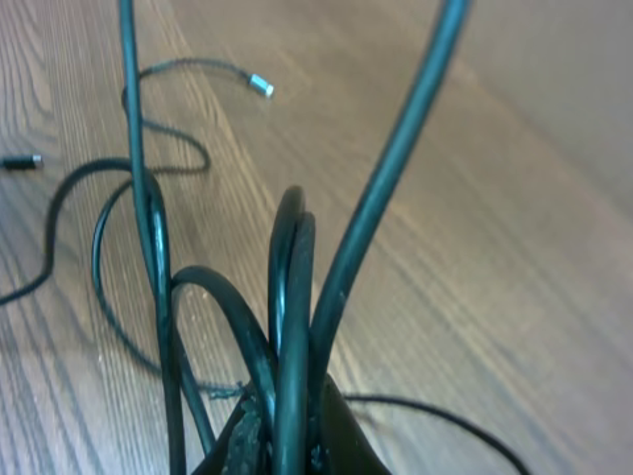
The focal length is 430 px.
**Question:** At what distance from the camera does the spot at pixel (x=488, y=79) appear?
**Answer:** Approx. 60.5 cm.

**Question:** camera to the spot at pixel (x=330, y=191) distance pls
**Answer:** Approx. 41.1 cm.

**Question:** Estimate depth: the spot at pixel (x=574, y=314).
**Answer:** Approx. 37.3 cm.

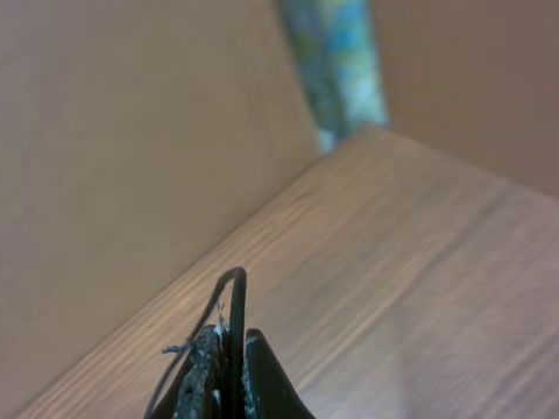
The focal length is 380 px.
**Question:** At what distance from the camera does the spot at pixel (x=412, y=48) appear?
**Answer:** Approx. 33.4 cm.

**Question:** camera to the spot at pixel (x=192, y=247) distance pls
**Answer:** Approx. 38.6 cm.

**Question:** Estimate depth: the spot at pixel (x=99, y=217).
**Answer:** Approx. 30.7 cm.

